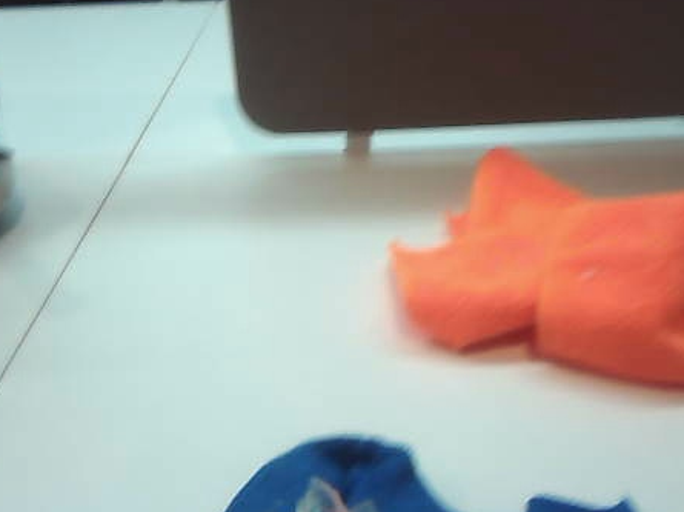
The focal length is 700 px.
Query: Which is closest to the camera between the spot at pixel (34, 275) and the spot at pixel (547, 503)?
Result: the spot at pixel (547, 503)
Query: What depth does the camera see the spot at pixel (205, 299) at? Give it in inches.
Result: 16.6 inches
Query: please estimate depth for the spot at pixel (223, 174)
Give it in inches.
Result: 23.2 inches
